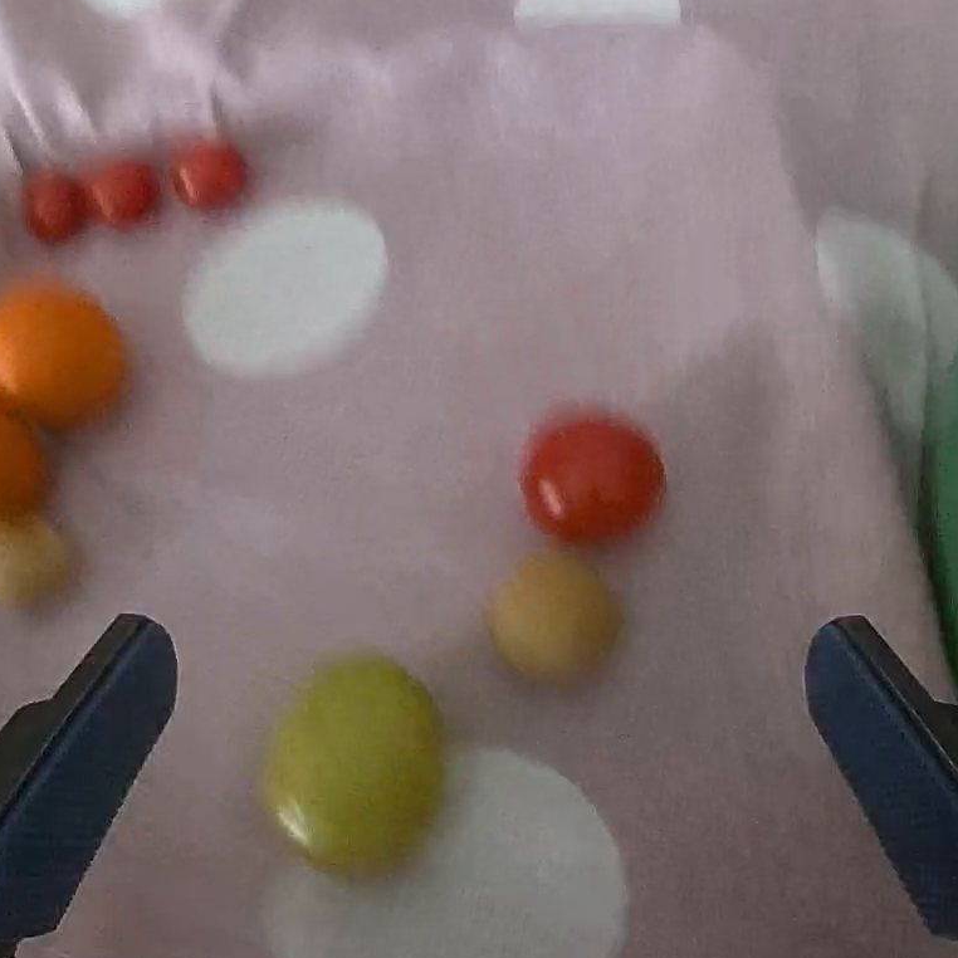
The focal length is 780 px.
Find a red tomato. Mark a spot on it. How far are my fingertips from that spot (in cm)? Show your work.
Where the fingertips would meet: at (498, 611), depth ~ 12.9 cm
Red tomato: at (591, 482), depth ~ 16.0 cm
Forward = object depth - fingertip depth = 16.0 - 12.9 = 3.1 cm
Right of the fingertips ~ 2.0 cm
Down from the fingertips ~ -1.9 cm
Straight-line distance = sqrt(forward**2 + right**2 + down**2) = sqrt(3.1**2 + 2.0**2 + (-1.9)**2) = 4.1 cm
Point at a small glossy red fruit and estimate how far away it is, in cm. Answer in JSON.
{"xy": [53, 198], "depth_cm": 25.5}
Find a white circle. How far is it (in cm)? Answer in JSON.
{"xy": [507, 919], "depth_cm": 12.3}
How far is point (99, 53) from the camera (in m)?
0.260
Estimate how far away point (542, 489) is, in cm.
16.3
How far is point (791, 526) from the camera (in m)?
0.154
